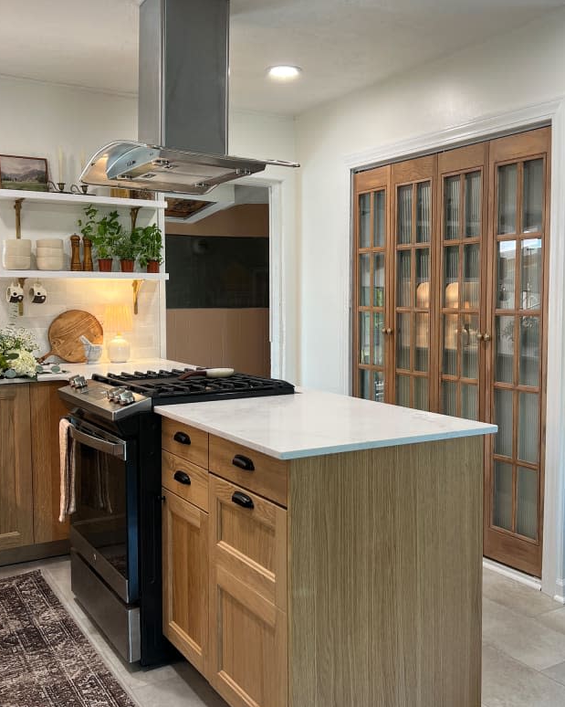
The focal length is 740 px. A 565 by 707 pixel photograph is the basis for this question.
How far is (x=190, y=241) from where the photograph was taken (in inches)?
270

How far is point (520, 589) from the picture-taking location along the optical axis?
329cm

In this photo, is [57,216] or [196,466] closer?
[196,466]

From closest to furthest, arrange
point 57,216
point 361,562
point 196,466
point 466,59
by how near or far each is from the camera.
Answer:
point 361,562 → point 196,466 → point 466,59 → point 57,216

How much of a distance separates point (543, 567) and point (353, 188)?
243 cm

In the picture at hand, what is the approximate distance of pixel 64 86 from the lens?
4277 millimetres

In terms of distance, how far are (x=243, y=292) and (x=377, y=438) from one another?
514 centimetres

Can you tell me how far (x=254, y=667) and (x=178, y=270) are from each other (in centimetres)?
512

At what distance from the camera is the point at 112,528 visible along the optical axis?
265cm

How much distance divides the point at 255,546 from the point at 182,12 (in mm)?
2140

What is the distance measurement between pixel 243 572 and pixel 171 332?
4645mm

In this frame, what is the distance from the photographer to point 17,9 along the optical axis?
313cm

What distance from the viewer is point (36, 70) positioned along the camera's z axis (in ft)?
13.2

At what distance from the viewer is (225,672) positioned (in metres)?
2.15

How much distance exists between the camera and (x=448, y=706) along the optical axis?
207 cm

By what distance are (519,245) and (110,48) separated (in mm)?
2186

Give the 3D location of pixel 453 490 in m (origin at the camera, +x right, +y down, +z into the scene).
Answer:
(0.48, 0.38, 2.05)

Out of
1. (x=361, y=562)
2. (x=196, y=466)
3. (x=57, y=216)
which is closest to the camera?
(x=361, y=562)

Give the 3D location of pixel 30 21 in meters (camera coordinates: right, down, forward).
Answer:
(-1.10, -1.45, 3.27)

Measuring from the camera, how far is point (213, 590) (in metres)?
2.18

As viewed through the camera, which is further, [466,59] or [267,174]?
[267,174]

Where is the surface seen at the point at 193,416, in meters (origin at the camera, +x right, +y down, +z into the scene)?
(-0.28, 0.20, 2.35)

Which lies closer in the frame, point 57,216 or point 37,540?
point 37,540
